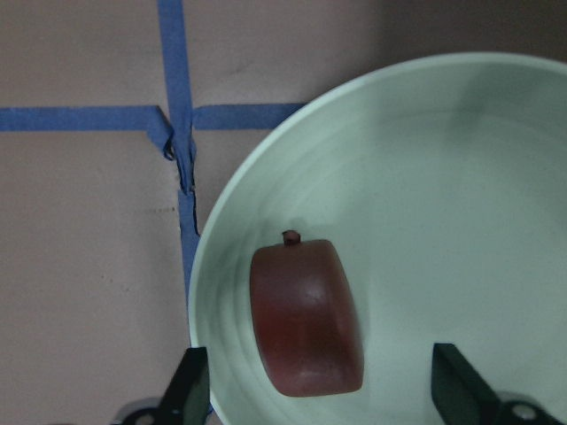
Query: Need depth of the spot at pixel (x=71, y=248) from the camera. A rough figure will do.
Result: 19 centimeters
Query: I want the one farther from the camera, the spot at pixel (x=291, y=142) or the spot at pixel (x=269, y=390).
Result: the spot at pixel (x=269, y=390)
Query: Is the spot at pixel (x=85, y=272) or the spot at pixel (x=205, y=400) the nearer one?
Result: the spot at pixel (x=205, y=400)
Query: Depth estimate for the spot at pixel (x=490, y=30), please. A rough figure will do.
Result: 15 centimeters
Query: How far into the scene is the spot at pixel (x=416, y=376), counting from the camera? A rough figure will do.
Result: 19 centimeters
Query: I want to know how far the spot at pixel (x=291, y=142) is from the spot at pixel (x=205, y=400). A rough figure will do.
Result: 10 centimeters
